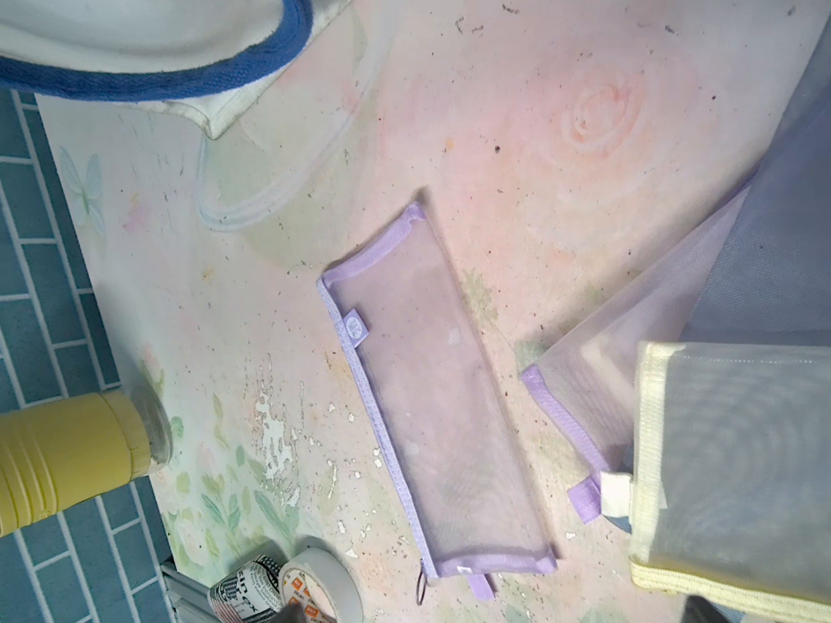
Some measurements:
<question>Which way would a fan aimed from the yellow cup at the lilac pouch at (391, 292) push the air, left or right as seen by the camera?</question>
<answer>Right.</answer>
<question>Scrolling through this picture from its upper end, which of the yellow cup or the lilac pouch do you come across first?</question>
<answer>The lilac pouch.</answer>
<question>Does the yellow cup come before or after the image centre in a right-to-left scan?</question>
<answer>After.</answer>
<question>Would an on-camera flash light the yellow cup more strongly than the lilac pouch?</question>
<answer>No.</answer>
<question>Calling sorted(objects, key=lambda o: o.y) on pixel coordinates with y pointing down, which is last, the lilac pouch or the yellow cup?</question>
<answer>The yellow cup.</answer>
